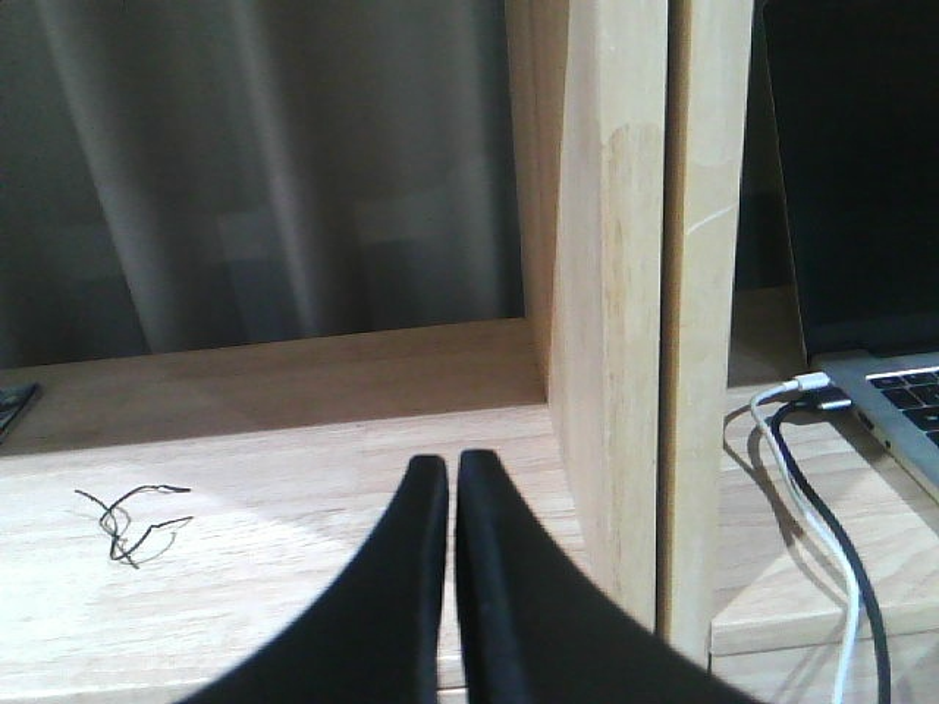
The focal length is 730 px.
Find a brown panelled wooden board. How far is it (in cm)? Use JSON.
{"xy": [709, 62], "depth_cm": 20.3}
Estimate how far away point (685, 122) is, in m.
0.21
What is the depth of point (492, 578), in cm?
8.0
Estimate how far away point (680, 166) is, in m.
0.21
